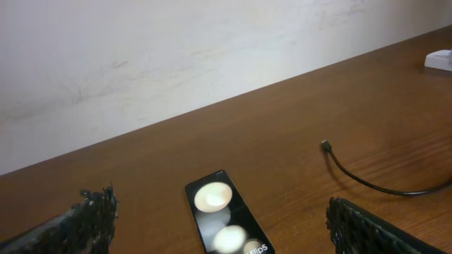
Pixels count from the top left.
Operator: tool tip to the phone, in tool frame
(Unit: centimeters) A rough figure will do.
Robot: You'd move 0cm right, 17cm down and 13cm forward.
